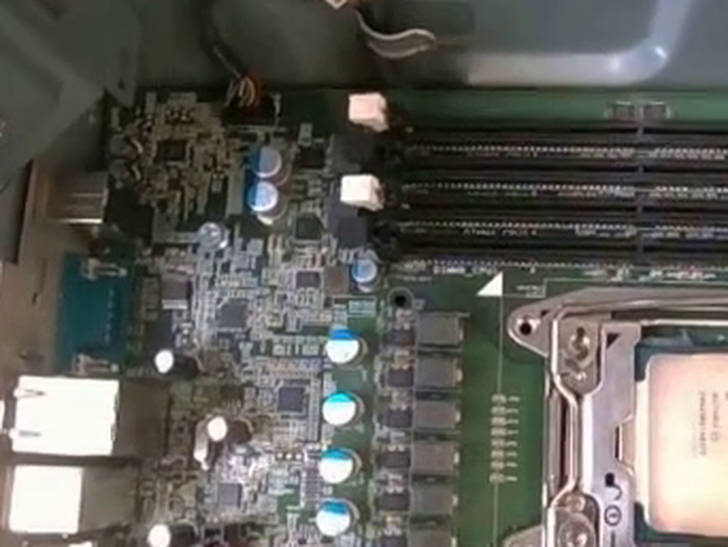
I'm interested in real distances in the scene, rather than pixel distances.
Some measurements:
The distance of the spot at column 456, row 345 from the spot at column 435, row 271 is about 2 centimetres.
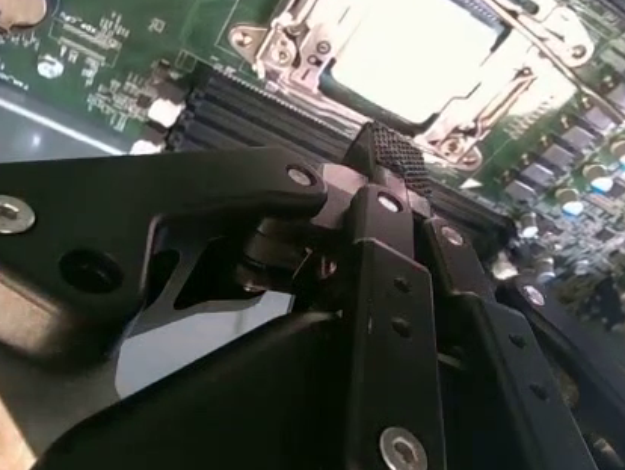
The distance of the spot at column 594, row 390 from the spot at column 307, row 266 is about 5 centimetres.
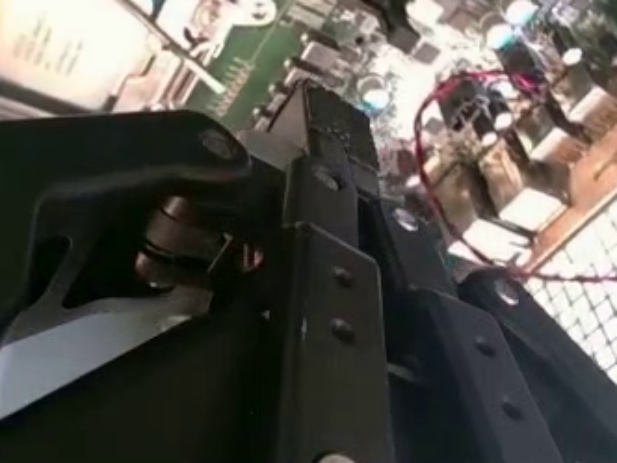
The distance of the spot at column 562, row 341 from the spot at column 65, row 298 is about 7 centimetres.
